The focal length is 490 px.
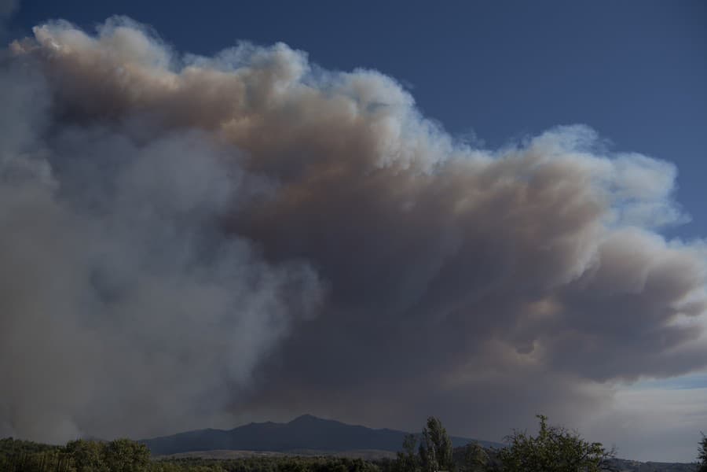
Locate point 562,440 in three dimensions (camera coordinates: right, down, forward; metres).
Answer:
(15.44, 15.04, 36.38)

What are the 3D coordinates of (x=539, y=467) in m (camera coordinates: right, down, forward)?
(13.50, 16.82, 35.84)

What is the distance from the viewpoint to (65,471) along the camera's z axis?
78.5 m

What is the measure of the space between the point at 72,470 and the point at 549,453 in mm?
75178

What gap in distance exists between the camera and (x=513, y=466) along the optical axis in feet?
121

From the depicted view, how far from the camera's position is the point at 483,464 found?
142 ft

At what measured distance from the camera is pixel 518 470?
36375 millimetres

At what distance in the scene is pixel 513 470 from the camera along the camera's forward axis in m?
36.8

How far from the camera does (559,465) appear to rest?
3516 centimetres

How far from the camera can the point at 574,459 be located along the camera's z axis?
35.2m

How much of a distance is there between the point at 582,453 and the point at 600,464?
1.38 meters

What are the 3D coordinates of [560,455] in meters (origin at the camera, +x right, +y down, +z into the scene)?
(14.94, 15.79, 35.59)

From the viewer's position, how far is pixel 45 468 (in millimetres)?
79000

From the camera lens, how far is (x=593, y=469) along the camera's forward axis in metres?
34.1
